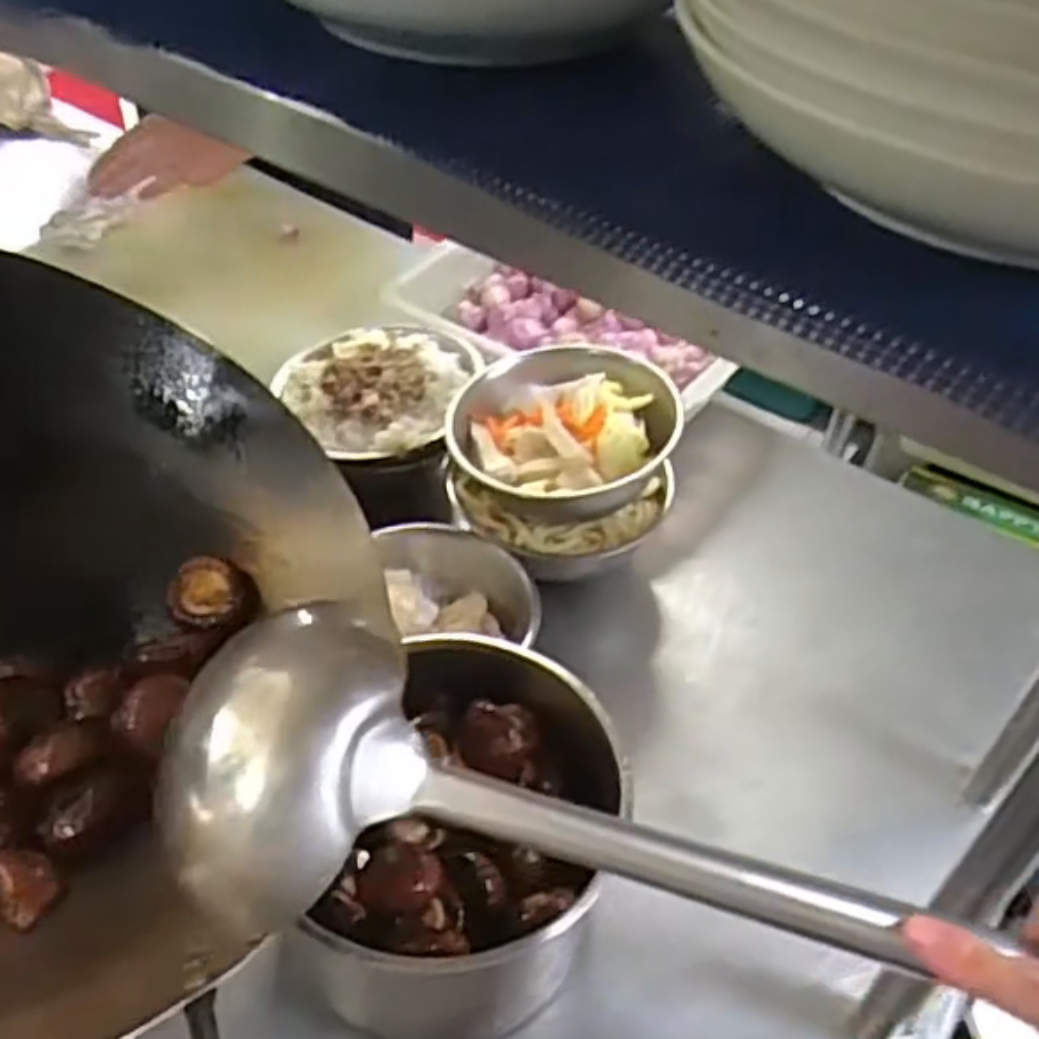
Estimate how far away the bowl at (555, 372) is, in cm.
75.8
